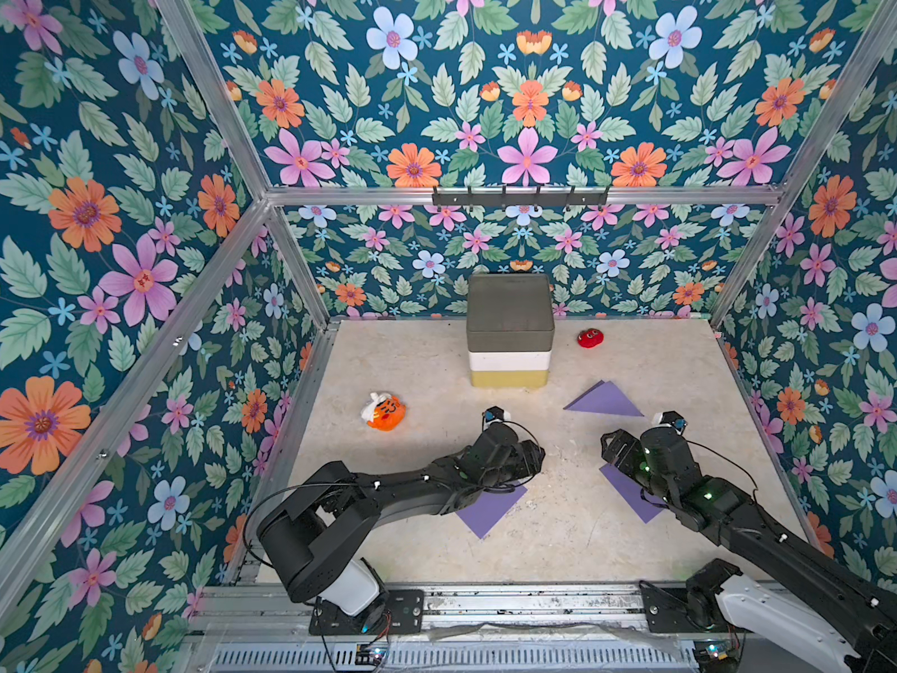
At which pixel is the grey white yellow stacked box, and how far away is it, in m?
(511, 316), 1.189 m
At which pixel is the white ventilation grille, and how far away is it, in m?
(550, 657), 0.713 m
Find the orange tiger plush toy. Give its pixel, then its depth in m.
(383, 411), 0.964 m
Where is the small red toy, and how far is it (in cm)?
(589, 339), 113.8 cm
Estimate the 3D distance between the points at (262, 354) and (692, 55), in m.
1.098
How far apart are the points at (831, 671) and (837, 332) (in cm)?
61.4
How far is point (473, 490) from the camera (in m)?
0.666
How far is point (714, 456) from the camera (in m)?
0.744
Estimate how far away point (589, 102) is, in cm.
81.1
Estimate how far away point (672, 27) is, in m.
0.716
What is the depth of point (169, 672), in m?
0.700
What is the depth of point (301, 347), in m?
1.178
